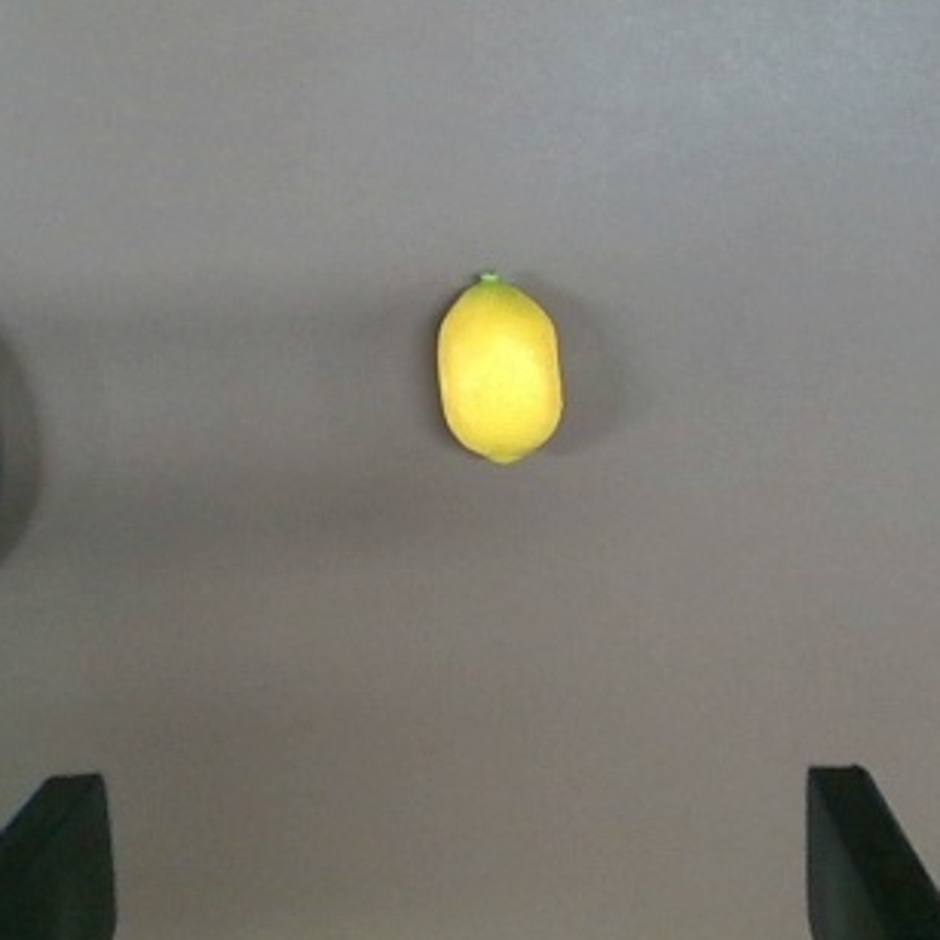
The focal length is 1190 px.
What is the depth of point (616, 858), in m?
0.662
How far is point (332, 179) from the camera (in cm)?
59.9
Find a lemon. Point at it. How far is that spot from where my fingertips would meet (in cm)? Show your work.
Where the fingertips would meet: pixel (461, 785), depth ≈ 16.4 cm
Lemon: pixel (494, 335), depth ≈ 55.4 cm
Ahead = object depth - fingertip depth = 55.4 - 16.4 = 39.0 cm
Right of the fingertips ≈ -1.0 cm
Down from the fingertips ≈ -6.8 cm
Distance = √(ahead² + right² + down²) = √(39.0² + (-1.0)² + (-6.8)²) = 39.6 cm
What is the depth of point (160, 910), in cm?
67.2
